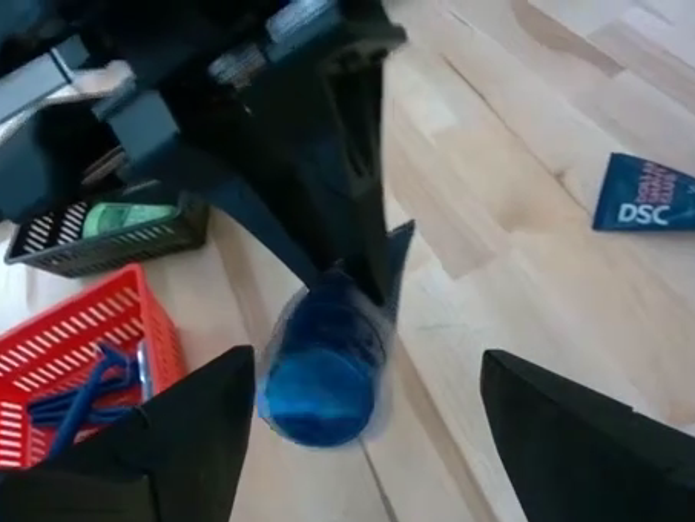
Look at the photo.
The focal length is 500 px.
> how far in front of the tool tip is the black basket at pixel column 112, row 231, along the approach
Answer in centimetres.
24.9 cm
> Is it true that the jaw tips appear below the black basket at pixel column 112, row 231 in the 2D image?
yes
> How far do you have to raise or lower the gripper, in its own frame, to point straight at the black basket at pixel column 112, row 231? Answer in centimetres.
3.2 cm down
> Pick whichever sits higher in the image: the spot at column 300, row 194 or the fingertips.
the spot at column 300, row 194
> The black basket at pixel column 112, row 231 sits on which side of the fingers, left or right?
left
